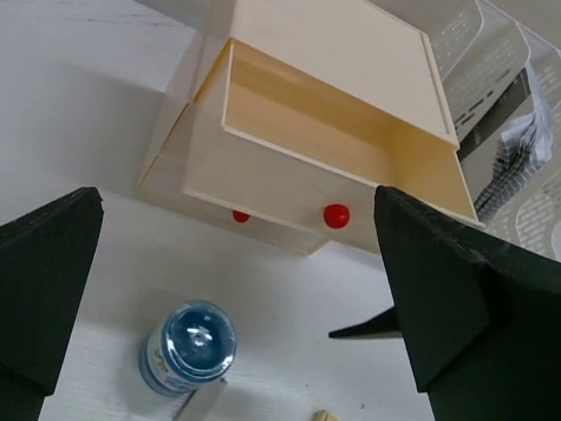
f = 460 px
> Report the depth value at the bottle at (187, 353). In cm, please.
Roughly 36.2 cm from the viewpoint.
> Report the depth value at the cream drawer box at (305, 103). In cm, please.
Roughly 39.3 cm from the viewpoint.
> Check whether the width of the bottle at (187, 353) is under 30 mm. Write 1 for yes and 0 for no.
0
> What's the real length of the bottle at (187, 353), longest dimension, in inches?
I'd say 3.4 in.
